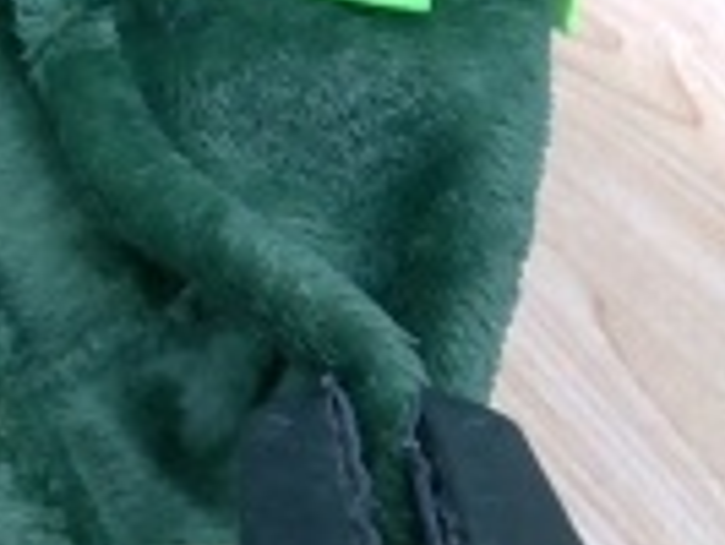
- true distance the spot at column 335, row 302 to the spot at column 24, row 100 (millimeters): 54
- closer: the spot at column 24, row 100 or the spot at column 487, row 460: spot at column 487, row 460
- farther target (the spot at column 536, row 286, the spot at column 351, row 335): spot at column 536, row 286
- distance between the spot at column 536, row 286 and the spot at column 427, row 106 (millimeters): 140
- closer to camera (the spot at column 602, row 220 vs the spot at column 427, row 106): spot at column 427, row 106
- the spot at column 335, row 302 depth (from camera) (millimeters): 92
